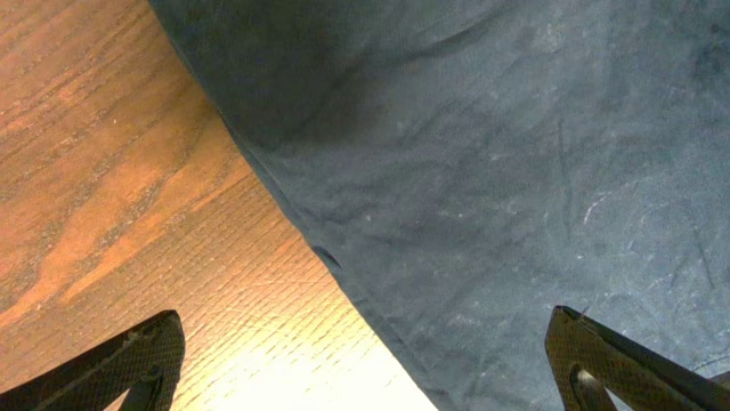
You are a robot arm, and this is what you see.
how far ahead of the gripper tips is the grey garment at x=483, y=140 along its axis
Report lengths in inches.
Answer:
5.3in along the approach axis.
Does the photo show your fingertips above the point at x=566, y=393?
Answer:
Yes.
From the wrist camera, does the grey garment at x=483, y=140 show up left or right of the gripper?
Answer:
Right, that's it.
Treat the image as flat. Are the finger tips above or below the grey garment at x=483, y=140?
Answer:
In the image, the finger tips are below the grey garment at x=483, y=140.
